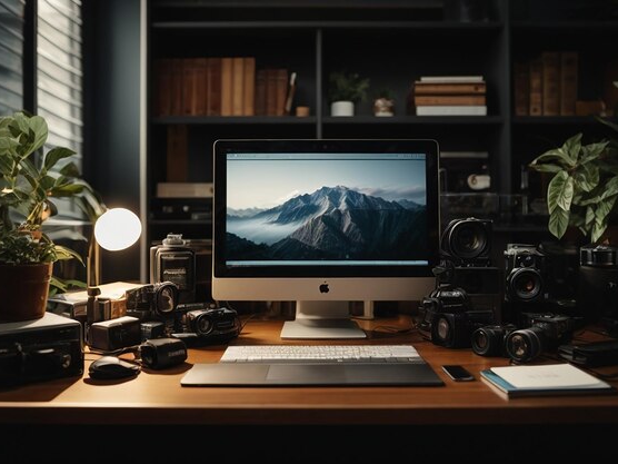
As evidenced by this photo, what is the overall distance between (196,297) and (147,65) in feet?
4.67

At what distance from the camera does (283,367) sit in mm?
1005

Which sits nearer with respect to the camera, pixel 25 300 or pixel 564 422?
pixel 564 422

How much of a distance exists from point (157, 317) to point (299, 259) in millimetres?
419

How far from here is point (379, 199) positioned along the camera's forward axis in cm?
139

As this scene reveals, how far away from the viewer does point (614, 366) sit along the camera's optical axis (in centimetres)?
103

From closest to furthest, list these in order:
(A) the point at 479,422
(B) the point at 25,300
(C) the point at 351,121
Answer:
(A) the point at 479,422 → (B) the point at 25,300 → (C) the point at 351,121

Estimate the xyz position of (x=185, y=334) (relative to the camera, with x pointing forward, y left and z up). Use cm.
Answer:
(126, 32, -26)

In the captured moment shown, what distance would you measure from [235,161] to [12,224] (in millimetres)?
571

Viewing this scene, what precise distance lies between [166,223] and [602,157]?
1.94 meters

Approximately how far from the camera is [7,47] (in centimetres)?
198

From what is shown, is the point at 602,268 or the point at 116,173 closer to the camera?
the point at 602,268

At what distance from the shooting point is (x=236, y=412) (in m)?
0.81

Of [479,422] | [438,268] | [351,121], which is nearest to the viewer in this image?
[479,422]

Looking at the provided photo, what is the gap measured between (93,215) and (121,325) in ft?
2.59

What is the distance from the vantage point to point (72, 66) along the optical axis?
2524mm

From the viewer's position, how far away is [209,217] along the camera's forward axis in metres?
2.45

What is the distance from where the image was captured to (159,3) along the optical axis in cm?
248

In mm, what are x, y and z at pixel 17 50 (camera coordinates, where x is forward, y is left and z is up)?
(2059, 1216, 755)

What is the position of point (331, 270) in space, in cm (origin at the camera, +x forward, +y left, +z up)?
(137, -6, -11)

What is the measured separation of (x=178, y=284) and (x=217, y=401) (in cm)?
69

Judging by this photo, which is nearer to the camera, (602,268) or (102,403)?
(102,403)

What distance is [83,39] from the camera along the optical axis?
2.62m
